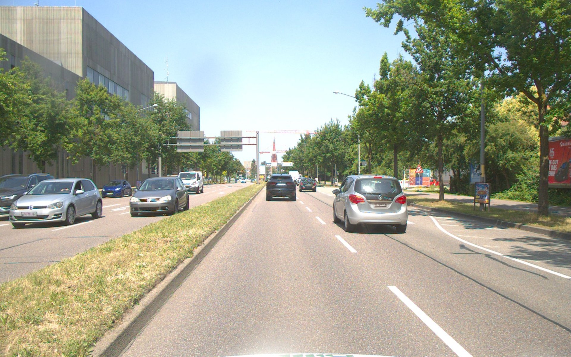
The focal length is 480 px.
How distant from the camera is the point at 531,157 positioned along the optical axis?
111ft

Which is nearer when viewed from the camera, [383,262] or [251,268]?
[251,268]

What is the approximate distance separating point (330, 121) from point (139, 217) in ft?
194

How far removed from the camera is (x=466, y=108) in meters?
23.9

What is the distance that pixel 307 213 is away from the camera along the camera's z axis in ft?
65.2

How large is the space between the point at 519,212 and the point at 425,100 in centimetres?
829

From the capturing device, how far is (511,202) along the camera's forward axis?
83.2 feet

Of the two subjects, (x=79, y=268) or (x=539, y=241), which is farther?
(x=539, y=241)

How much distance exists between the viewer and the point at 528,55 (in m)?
16.5

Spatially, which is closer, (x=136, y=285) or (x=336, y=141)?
(x=136, y=285)

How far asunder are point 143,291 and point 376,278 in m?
3.55

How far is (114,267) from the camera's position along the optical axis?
21.5 feet

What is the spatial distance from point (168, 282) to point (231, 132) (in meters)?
67.6

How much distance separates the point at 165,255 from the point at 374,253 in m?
4.22

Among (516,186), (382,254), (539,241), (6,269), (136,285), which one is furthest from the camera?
(516,186)

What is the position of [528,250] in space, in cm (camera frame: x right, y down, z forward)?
(505, 152, 1019)

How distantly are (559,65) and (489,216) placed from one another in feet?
18.0

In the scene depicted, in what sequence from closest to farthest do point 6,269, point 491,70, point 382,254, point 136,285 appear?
point 136,285 < point 6,269 < point 382,254 < point 491,70

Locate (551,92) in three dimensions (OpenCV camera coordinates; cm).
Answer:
(756, -230, 1390)

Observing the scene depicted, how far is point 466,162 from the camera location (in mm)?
43348

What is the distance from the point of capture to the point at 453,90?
24.3m

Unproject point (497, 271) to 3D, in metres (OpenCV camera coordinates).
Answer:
(3.43, 1.52, 7.96)

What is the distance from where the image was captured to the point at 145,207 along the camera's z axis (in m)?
18.5
